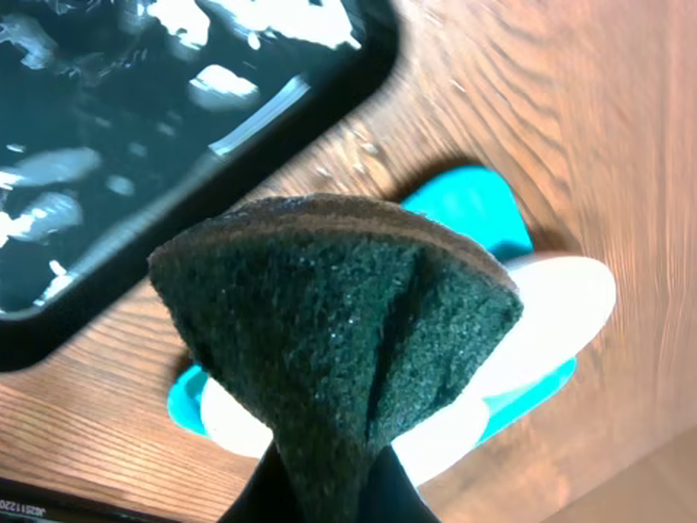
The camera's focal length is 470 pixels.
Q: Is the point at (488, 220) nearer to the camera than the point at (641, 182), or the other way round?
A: The point at (488, 220)
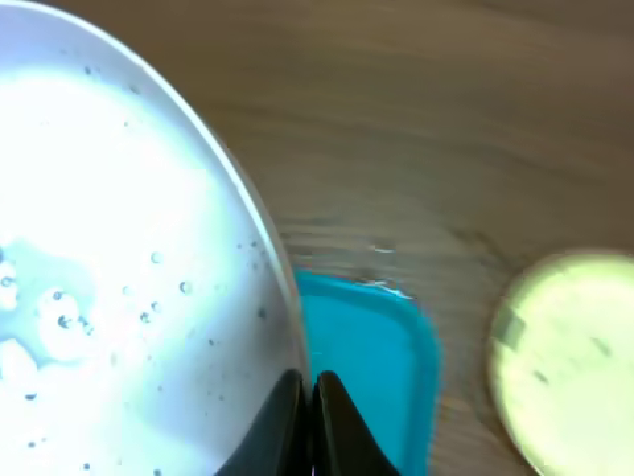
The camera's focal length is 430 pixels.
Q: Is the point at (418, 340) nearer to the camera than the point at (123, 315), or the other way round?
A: The point at (123, 315)
